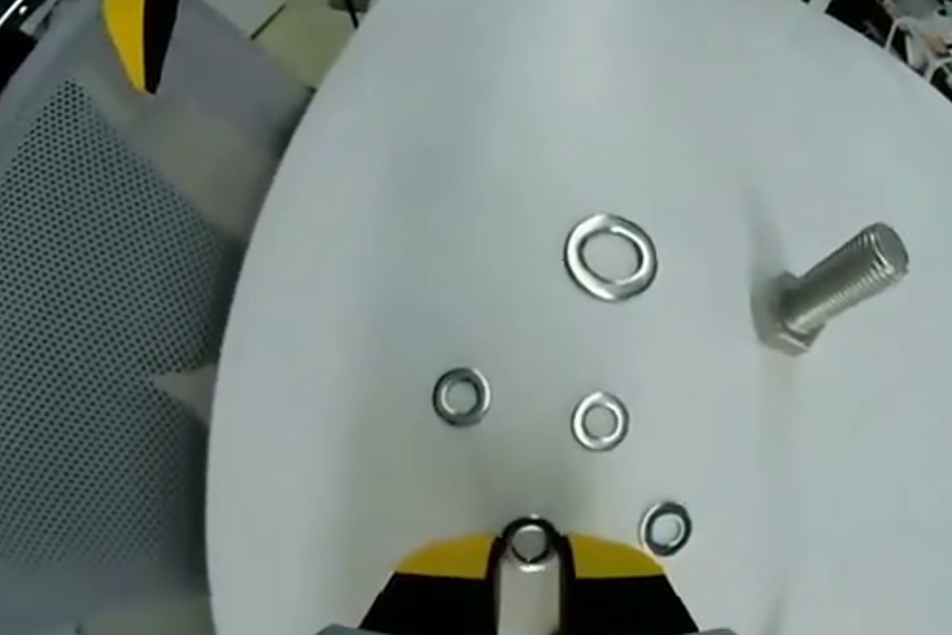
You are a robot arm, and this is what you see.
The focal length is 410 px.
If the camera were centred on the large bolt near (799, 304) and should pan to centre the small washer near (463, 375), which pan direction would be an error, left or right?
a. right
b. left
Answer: a
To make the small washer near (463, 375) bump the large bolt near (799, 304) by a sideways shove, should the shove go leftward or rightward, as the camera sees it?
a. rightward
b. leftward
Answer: a
